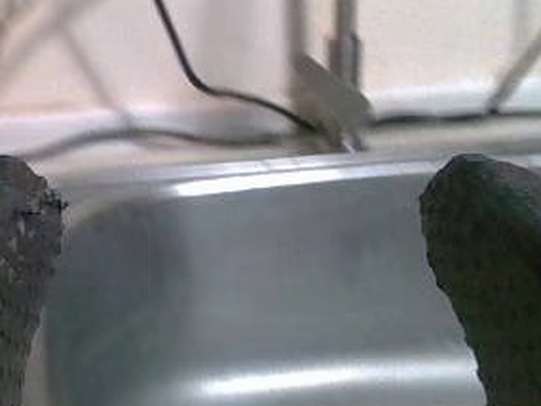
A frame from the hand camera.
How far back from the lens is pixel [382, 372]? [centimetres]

About 62.0 cm.

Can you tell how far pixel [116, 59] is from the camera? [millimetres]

About 614 mm.

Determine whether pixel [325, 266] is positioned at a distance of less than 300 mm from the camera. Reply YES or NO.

NO.

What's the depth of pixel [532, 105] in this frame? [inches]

About 28.0 in.

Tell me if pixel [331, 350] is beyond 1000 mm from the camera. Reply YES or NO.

NO.

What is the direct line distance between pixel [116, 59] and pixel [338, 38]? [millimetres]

About 180 mm.

